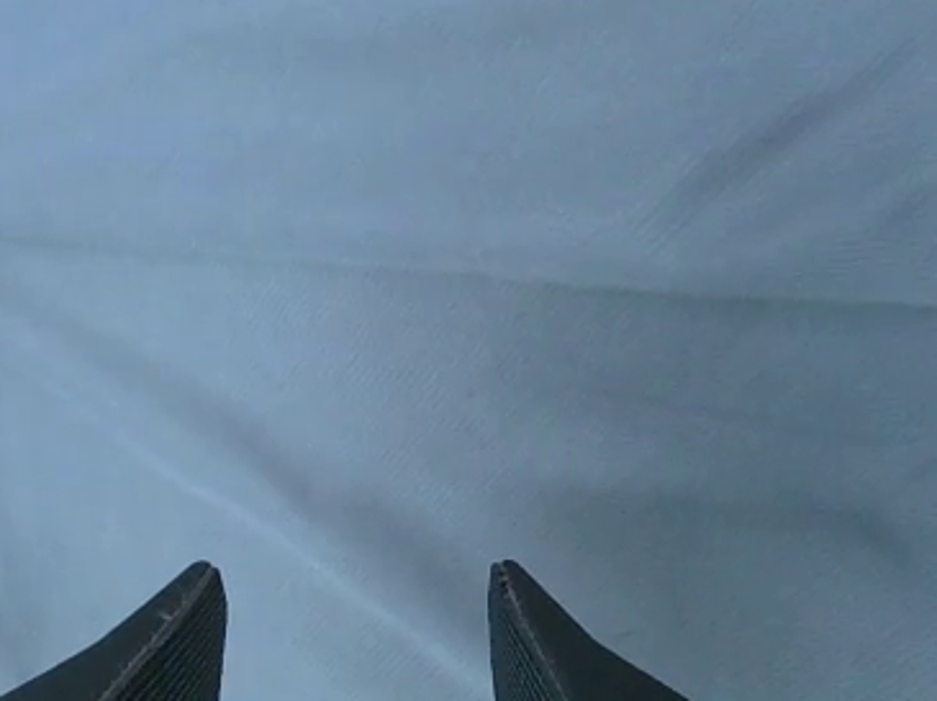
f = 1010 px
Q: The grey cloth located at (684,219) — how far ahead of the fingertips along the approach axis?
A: ~0.048 m
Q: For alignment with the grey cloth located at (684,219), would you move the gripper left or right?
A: Right
